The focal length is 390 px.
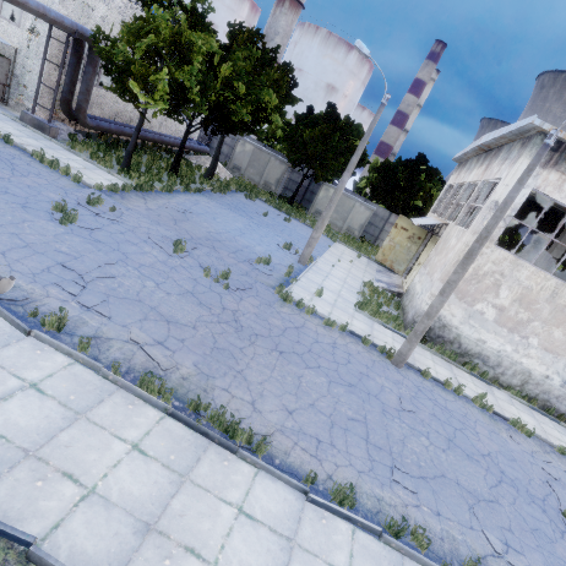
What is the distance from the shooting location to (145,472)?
5.97 m

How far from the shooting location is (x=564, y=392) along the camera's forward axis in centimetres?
1731

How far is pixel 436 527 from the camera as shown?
7.65m

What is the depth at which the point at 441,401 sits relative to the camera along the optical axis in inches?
529

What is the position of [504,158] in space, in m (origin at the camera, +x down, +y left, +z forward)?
(-5.88, -10.65, 18.98)

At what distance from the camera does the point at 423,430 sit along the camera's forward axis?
11.0 m

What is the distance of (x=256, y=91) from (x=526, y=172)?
15.5m

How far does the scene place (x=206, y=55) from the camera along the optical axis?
2239cm

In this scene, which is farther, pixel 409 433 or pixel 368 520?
pixel 409 433

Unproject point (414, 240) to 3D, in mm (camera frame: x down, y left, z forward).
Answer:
(-3040, -9901, 29346)

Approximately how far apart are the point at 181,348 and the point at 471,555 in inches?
297

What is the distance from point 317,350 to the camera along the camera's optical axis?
12.6 m

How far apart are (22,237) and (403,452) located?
1143 centimetres

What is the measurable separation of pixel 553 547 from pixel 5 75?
30.1 meters

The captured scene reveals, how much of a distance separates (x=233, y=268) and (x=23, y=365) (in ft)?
31.3

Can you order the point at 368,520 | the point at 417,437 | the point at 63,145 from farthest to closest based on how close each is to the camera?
1. the point at 63,145
2. the point at 417,437
3. the point at 368,520

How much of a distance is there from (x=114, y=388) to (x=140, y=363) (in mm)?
1011

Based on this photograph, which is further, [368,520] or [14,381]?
[368,520]

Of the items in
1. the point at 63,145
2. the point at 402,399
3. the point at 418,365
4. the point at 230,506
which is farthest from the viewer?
the point at 63,145

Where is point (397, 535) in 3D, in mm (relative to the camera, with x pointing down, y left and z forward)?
(4692, -2123, 6863)

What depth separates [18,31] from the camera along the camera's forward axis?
2132 centimetres

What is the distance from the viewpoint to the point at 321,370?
11.5 m
